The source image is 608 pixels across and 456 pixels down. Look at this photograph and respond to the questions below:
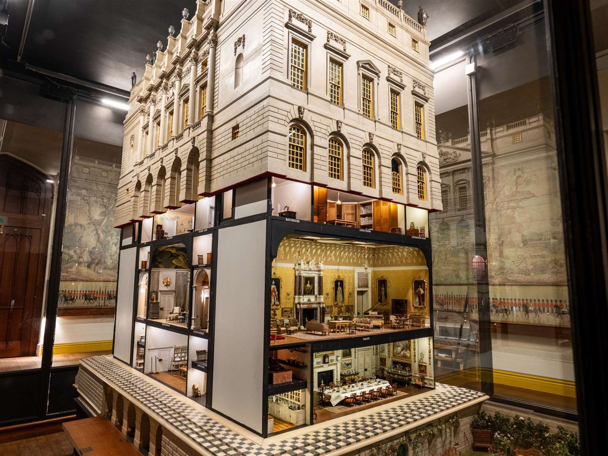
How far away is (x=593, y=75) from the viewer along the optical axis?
1839mm

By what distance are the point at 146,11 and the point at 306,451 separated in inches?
453

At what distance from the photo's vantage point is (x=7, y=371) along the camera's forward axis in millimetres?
13112

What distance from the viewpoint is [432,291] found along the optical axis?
11.4 meters

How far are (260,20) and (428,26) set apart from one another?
13.6ft

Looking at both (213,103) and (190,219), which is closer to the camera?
(213,103)

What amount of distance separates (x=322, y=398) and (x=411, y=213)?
5950 mm

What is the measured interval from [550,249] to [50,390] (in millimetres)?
17824

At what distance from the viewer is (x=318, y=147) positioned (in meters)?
9.05

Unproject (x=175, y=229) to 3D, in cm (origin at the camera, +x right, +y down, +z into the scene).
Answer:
(-464, 7, 1373)

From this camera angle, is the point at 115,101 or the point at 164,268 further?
the point at 115,101

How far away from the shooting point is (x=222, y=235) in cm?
959

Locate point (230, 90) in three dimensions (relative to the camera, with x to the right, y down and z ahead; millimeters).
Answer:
(-1880, -3516, 9729)

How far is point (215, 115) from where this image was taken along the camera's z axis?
1043 centimetres

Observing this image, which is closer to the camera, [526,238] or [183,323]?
[526,238]

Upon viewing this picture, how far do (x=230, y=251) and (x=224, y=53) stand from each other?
533 centimetres

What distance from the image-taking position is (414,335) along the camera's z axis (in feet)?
36.3

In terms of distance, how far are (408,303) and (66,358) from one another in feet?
44.5

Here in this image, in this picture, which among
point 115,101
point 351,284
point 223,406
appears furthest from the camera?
point 115,101

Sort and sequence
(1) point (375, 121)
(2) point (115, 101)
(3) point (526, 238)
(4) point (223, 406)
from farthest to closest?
(2) point (115, 101), (1) point (375, 121), (4) point (223, 406), (3) point (526, 238)

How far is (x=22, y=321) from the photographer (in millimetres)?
11900

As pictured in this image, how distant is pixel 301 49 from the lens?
9235 mm

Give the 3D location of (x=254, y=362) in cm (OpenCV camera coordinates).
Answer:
(-104, 283, 800)
